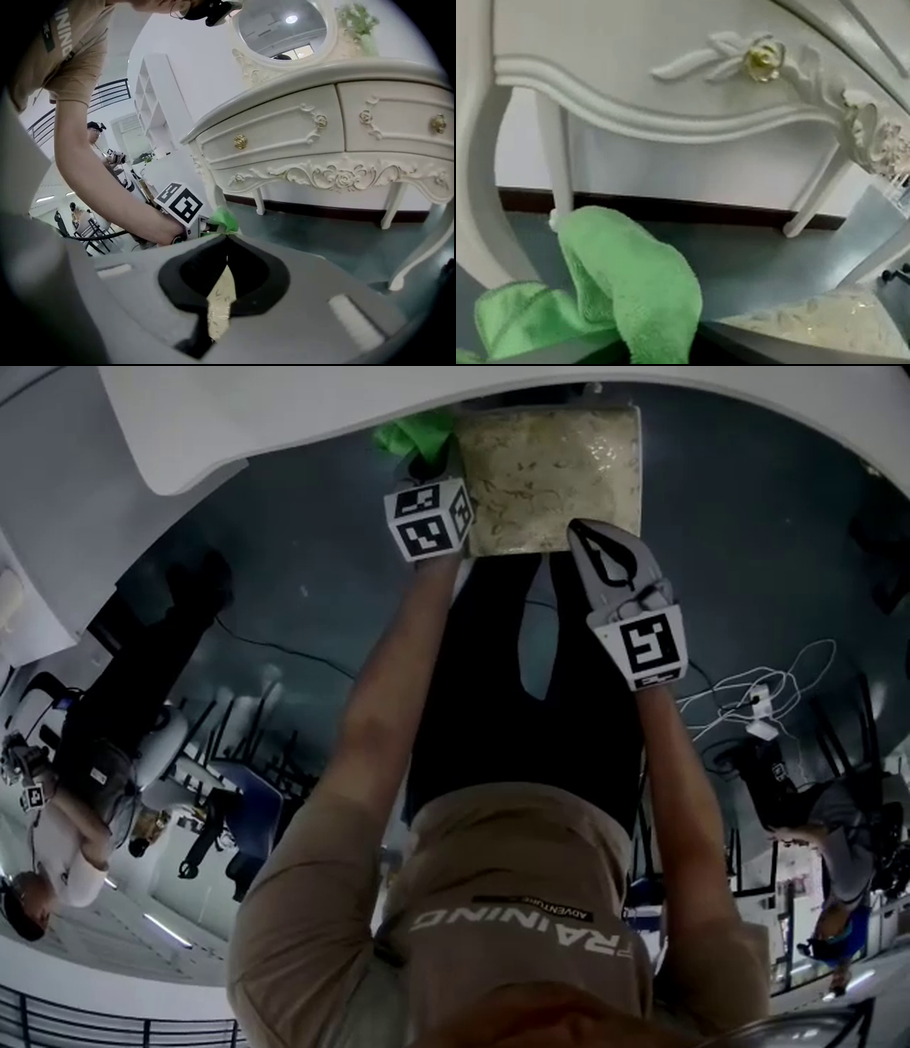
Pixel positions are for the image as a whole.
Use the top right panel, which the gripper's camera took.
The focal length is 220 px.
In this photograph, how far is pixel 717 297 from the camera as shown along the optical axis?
66.1 cm

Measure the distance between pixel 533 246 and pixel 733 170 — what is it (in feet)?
2.409

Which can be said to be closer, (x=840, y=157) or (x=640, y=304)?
(x=640, y=304)

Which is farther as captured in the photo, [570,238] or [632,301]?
[570,238]

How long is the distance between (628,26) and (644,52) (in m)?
0.015

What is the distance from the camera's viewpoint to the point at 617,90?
0.115 m

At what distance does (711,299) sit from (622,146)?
1.875 ft

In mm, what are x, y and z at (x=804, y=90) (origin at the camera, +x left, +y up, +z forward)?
(-87, 69, 144)

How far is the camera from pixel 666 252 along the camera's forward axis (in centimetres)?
10.0

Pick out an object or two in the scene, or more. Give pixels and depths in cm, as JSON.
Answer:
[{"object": "dark grey floor", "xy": [748, 271], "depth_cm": 76.9}, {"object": "green microfibre cloth", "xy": [636, 299], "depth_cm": 7.7}]

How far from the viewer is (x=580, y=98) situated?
0.377ft

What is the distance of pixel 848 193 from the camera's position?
0.982 meters

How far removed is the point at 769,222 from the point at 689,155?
530mm

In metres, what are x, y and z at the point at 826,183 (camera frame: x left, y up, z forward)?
(-0.569, 0.009, 0.785)

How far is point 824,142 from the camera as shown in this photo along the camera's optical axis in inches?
30.07

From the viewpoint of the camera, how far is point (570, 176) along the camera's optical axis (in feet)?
1.819

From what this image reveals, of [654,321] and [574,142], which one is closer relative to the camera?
[654,321]

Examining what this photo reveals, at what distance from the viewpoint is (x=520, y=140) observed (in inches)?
21.77
